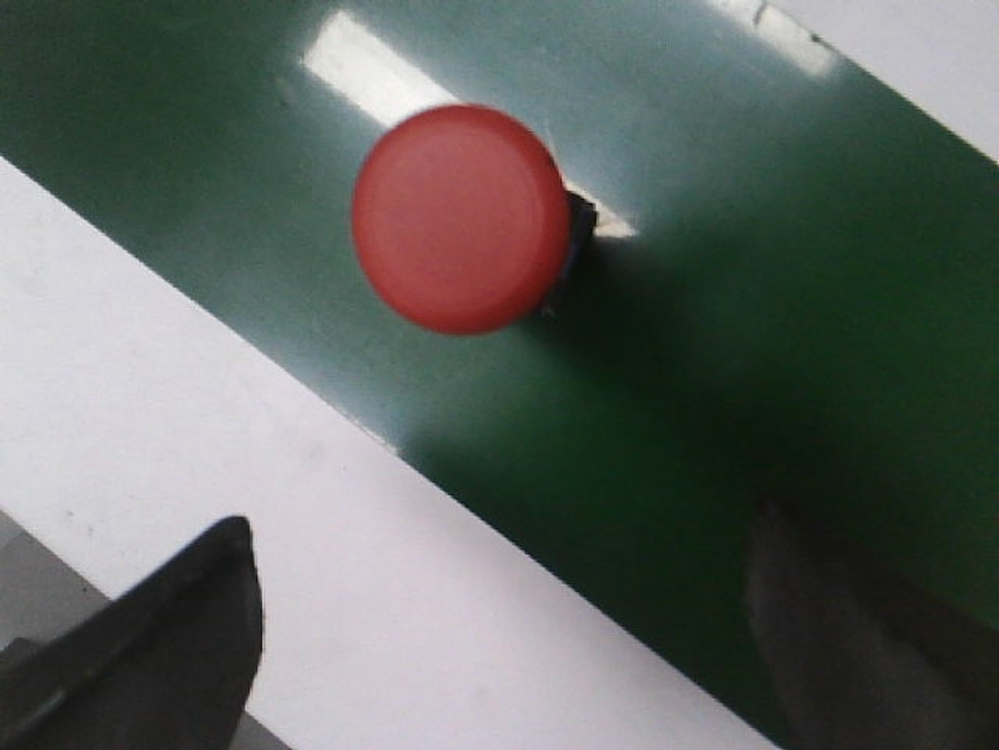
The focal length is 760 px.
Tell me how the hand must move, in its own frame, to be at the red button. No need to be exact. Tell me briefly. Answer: Approximately 1 cm to the left, 6 cm up and 1 cm back.
